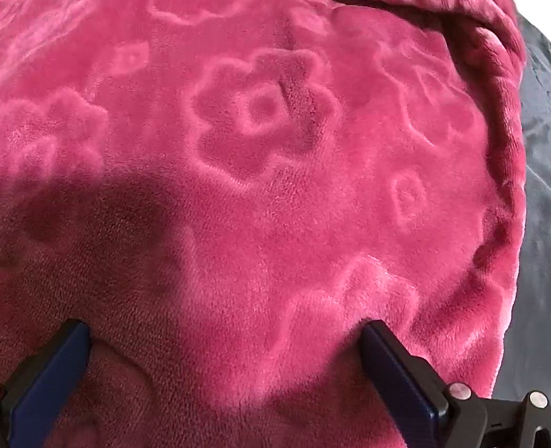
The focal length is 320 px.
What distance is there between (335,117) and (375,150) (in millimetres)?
23

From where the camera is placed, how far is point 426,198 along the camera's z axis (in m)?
0.133

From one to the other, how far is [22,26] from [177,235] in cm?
20.3

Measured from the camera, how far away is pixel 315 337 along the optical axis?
105mm

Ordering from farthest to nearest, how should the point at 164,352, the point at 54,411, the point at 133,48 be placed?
the point at 133,48 → the point at 164,352 → the point at 54,411

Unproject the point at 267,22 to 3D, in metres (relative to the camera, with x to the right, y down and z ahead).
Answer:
(0.000, -0.115, 0.161)

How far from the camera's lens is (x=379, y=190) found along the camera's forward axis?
0.129 meters

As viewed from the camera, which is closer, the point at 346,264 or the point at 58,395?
the point at 58,395

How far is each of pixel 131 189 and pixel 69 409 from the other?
86 millimetres

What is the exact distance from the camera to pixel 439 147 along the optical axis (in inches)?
5.67

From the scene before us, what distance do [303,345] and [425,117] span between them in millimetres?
126

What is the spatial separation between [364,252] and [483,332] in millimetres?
66

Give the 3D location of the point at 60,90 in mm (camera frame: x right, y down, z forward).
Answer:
(-103, -68, 124)

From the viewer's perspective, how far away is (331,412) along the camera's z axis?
97 millimetres

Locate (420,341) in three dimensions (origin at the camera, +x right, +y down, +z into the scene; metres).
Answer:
(0.057, 0.043, 0.110)

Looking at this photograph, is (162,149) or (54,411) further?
(162,149)

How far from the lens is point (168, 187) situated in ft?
0.377

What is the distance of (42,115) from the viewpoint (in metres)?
0.118

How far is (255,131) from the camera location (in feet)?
0.425

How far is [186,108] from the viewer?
13.0cm

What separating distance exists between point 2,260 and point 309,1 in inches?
8.85

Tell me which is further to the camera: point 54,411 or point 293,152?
point 293,152

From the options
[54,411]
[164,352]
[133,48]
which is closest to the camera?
[54,411]
